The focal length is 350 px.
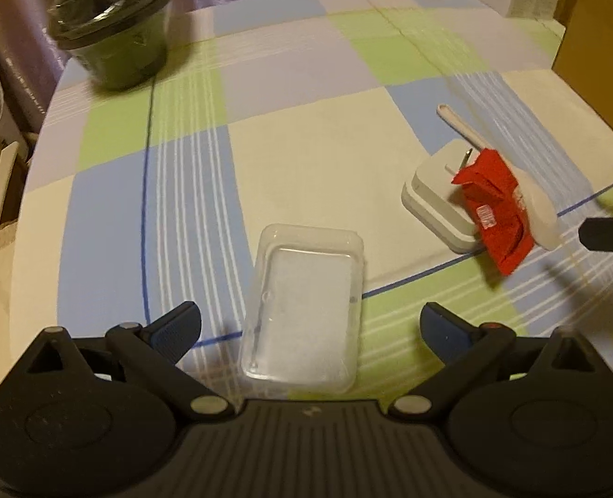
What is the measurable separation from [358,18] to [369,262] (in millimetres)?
326

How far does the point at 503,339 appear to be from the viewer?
8.5cm

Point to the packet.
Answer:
(495, 209)

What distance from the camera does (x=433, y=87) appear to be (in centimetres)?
28.7

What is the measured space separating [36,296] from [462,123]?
0.369 m

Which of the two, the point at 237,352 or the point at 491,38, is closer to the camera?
the point at 237,352

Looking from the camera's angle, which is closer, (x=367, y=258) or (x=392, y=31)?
(x=367, y=258)

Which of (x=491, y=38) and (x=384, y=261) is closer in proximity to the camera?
(x=384, y=261)

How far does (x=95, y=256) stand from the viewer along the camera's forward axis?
0.216 meters

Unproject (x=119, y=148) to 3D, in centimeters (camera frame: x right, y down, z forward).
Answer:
(-16.4, -8.5, 26.4)

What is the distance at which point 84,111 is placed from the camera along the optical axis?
29.6 cm

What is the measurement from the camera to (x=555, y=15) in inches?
15.78

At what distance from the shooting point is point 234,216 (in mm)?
228

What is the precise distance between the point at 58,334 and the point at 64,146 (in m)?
0.283

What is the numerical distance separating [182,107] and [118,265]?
0.159 metres

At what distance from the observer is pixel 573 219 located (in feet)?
0.702

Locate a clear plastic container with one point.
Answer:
(304, 306)

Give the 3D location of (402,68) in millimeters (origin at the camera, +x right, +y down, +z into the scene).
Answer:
(95, -177, 302)

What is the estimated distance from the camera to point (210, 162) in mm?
251
